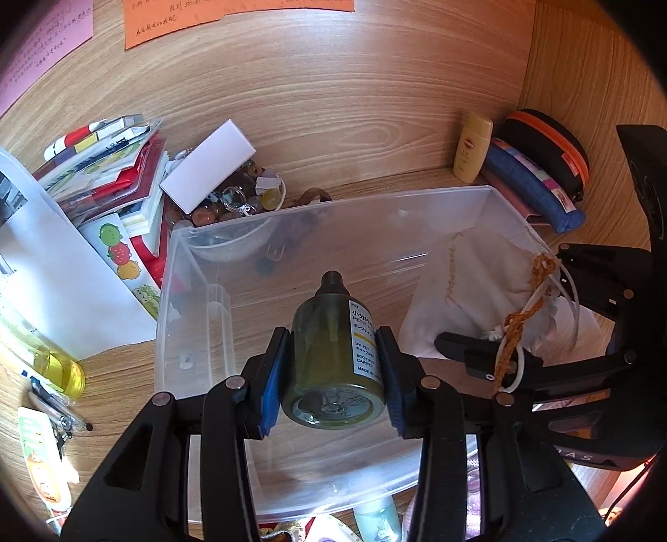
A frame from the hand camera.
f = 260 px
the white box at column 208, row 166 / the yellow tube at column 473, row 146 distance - 12 inches
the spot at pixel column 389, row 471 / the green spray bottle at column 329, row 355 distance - 4 inches
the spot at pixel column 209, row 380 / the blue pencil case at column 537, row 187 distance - 15 inches
